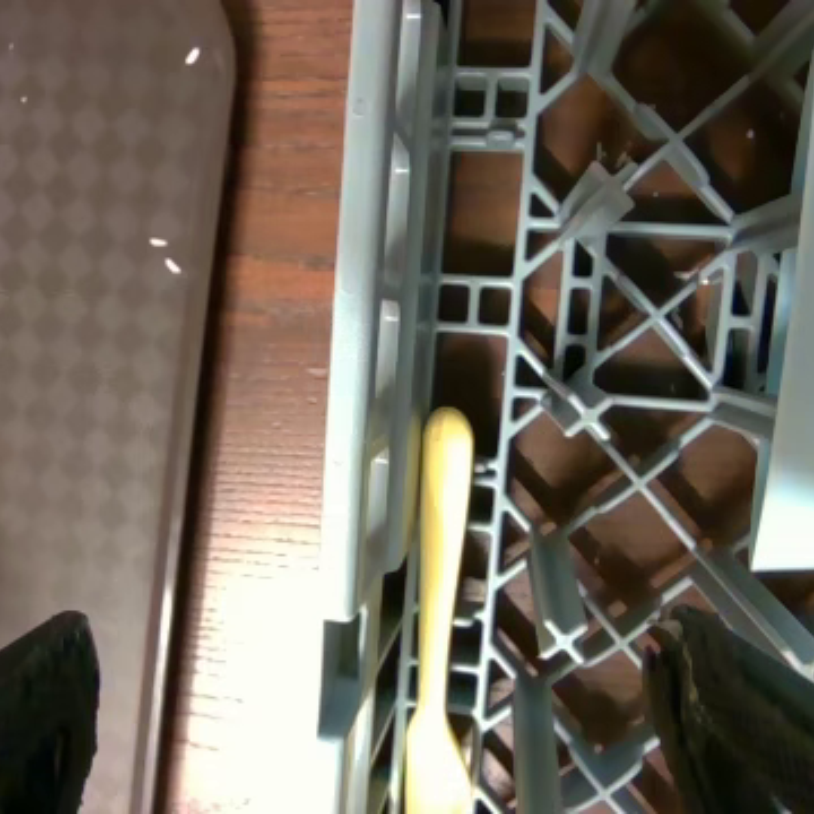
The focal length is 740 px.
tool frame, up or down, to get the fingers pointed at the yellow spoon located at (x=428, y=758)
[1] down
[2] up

1

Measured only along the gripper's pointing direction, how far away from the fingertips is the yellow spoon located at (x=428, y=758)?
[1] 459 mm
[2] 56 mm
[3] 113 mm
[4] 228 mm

3

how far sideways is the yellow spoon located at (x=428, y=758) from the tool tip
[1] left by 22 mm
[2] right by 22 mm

2

